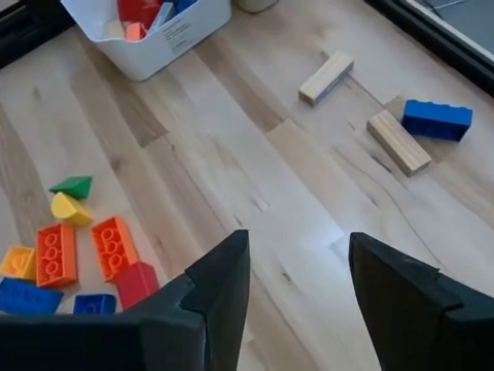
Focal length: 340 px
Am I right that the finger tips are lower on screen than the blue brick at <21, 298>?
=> no
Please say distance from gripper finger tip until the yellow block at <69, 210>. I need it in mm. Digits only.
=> 343
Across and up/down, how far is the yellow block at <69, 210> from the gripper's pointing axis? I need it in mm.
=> left by 230, then down by 96
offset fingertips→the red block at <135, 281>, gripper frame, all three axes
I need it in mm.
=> left by 140, then down by 142, then forward by 173
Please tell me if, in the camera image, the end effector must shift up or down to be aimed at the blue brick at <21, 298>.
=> down
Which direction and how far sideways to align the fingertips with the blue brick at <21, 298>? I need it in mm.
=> left by 267
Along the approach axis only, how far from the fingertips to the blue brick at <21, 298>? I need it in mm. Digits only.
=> 183
